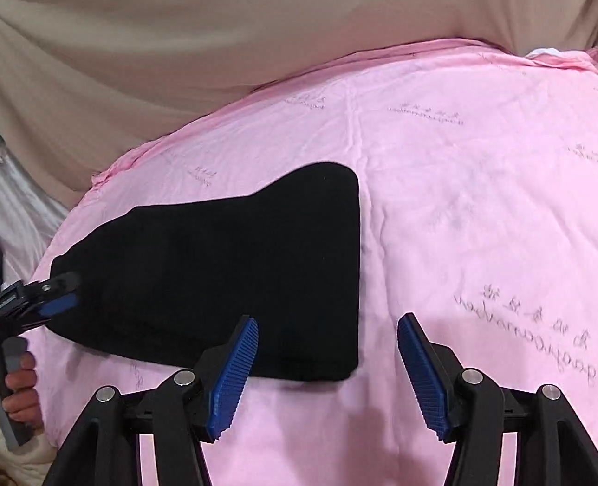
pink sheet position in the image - x=512, y=225
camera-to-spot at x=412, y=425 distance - 13 centimetres.
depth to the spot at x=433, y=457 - 11 centimetres.
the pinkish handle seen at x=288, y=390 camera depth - No pinkish handle visible.
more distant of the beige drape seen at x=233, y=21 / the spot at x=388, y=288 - The beige drape seen at x=233, y=21.
